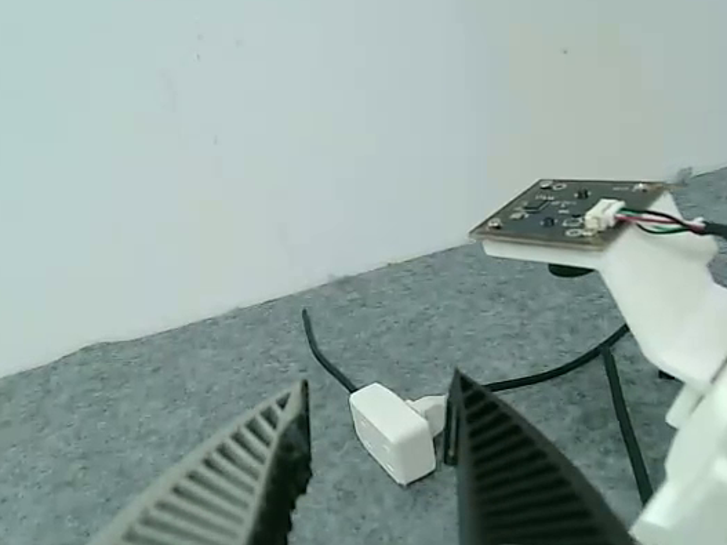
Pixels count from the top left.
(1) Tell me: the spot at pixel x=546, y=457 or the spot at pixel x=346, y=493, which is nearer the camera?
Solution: spot at pixel x=546, y=457
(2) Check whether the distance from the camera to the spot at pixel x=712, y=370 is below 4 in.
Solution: No
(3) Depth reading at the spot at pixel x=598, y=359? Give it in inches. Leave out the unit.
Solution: 13.4
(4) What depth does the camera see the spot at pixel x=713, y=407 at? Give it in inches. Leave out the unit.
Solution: 5.7
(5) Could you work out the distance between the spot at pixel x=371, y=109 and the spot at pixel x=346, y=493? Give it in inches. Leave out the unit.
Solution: 10.6
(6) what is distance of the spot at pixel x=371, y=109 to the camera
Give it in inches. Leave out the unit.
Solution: 17.5
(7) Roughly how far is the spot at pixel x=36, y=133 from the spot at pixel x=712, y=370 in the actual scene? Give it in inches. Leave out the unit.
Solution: 15.5
